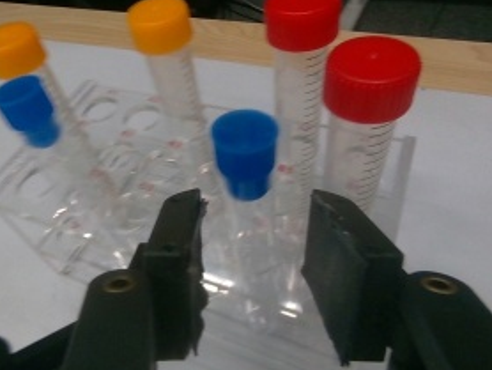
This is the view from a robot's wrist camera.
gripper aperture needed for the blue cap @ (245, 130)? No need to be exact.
Approx. 14 mm
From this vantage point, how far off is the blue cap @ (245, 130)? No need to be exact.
Approx. 89 mm
